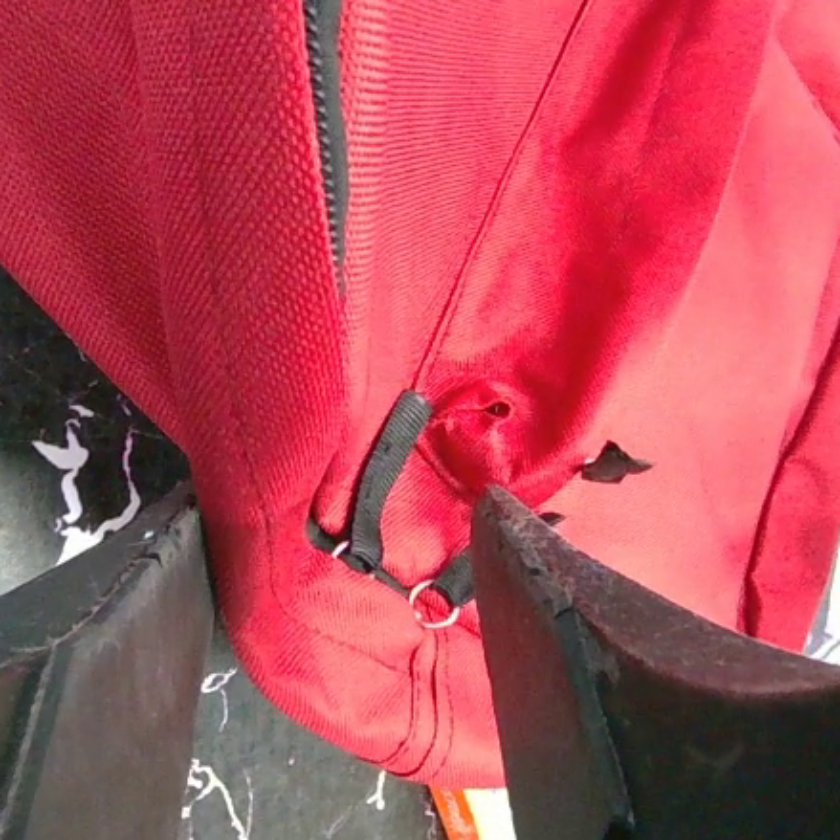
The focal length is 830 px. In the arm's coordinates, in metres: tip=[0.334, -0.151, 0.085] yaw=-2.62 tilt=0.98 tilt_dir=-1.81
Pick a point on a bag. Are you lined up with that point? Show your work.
Bag: at (452, 201)
Where the gripper would land, going straight down: (125, 424)
Offset right in the image ≈ 0.067 m
Offset up in the image ≈ 0.053 m
Image right, in the arm's axes = (cos(yaw), sin(yaw)) = (cos(-2.62), sin(-2.62)) = (-0.867, -0.498)
Image up, in the arm's axes = (-sin(yaw), cos(yaw)) = (0.498, -0.867)
Move = offset right × image right + offset up × image up = 0.067 × (-0.867, -0.498) + 0.053 × (0.498, -0.867) = (-0.032, -0.079) m
Goal = tip + move = (0.334, -0.151) + (-0.032, -0.079) = (0.302, -0.230) m
Length of the move = √((-0.032)² + (-0.079)²) = 0.085 m
Lined up (within 0.02 m)? 0.085 ≥ 0.02, so no
